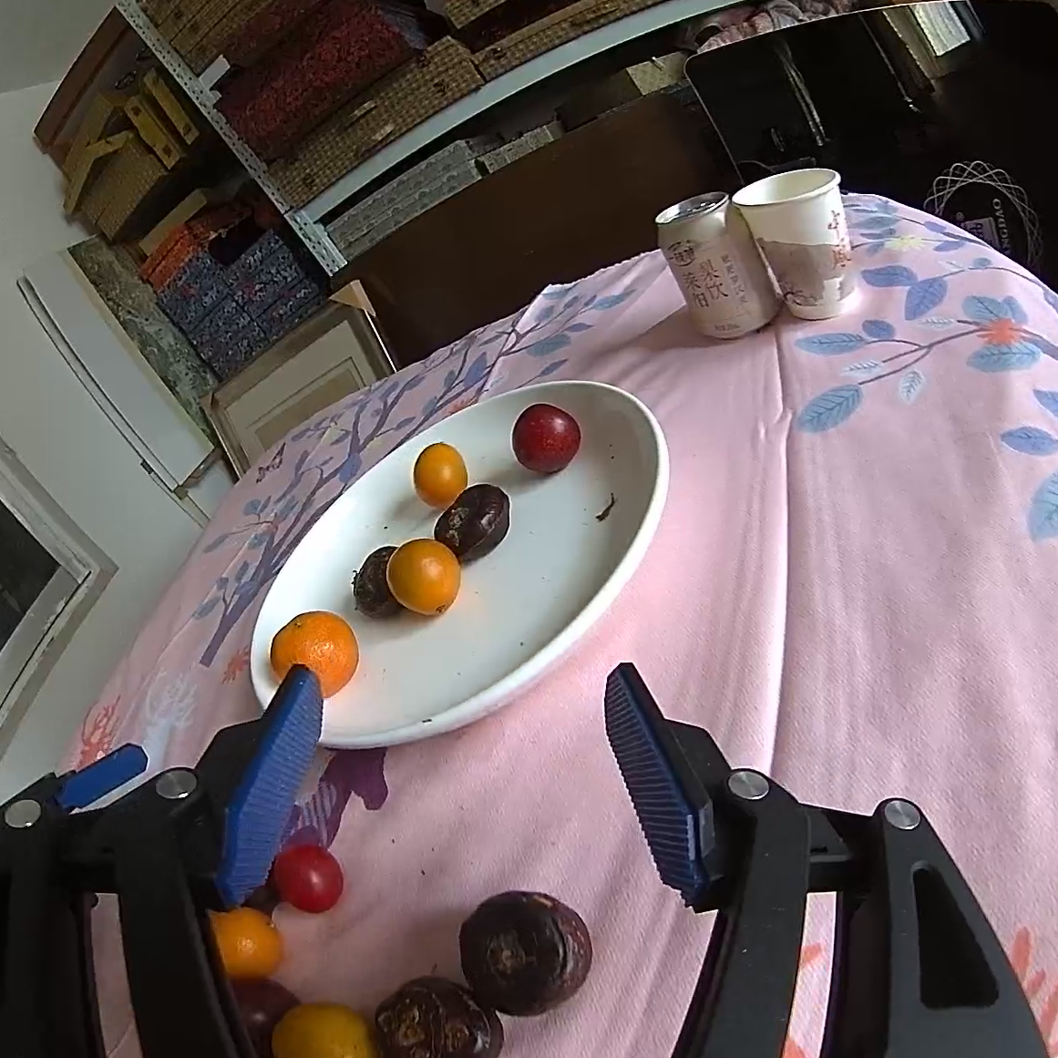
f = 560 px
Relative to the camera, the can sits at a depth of 29.5 centimetres.
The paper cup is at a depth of 23.7 centimetres.
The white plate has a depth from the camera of 25.6 centimetres.
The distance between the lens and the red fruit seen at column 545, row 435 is 30.4 centimetres.
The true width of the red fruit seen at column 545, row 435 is 3.7 centimetres.
